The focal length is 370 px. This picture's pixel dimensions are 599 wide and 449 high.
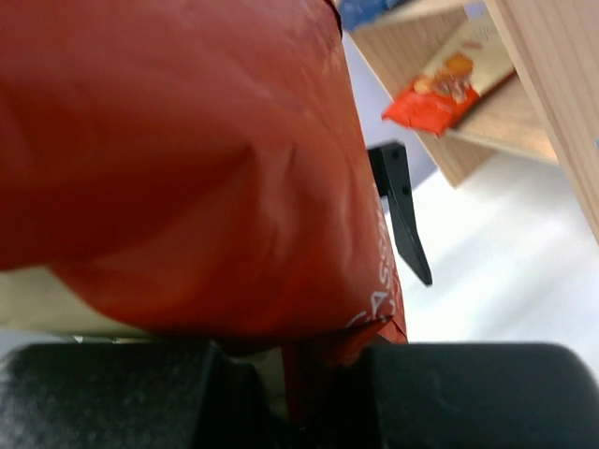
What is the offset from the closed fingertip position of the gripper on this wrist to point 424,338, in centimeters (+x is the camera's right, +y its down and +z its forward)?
(21.1, 17.0, 47.9)

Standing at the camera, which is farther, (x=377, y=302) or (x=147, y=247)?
(x=377, y=302)

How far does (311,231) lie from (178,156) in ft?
0.10

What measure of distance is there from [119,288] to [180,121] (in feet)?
0.10

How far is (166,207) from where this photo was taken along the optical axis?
65mm

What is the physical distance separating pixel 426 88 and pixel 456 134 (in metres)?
0.11

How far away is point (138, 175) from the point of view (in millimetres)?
62

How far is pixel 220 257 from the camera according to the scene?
0.229 feet

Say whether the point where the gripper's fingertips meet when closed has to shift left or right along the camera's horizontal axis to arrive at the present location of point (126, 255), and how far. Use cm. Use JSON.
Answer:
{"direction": "left", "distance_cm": 3.0}

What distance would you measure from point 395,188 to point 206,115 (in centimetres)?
26.7

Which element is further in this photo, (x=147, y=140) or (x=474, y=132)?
(x=474, y=132)

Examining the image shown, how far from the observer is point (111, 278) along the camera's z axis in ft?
0.21

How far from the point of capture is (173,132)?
6.3 cm

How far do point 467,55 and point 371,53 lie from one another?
0.17 m

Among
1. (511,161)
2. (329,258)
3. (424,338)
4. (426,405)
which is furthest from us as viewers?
(511,161)

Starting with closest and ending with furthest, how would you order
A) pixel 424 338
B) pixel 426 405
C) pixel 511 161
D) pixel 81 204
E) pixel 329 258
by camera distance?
pixel 426 405, pixel 81 204, pixel 329 258, pixel 424 338, pixel 511 161

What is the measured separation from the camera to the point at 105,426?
29mm

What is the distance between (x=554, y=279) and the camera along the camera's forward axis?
0.54 metres

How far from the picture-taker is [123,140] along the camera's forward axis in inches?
2.38

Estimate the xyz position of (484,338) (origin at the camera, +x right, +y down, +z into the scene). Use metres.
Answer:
(0.277, 0.168, 0.557)

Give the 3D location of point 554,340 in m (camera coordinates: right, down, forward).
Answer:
(0.340, 0.151, 0.489)

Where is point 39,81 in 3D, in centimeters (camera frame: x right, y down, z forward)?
(-4.1, -2.3, 5.6)

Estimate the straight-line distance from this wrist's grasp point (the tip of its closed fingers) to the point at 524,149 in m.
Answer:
0.43

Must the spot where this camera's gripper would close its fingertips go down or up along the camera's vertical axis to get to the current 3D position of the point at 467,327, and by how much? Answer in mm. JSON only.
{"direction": "down", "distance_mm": 141}

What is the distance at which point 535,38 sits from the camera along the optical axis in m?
0.33

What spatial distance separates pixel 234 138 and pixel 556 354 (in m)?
0.06

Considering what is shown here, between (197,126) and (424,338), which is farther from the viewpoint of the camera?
(424,338)
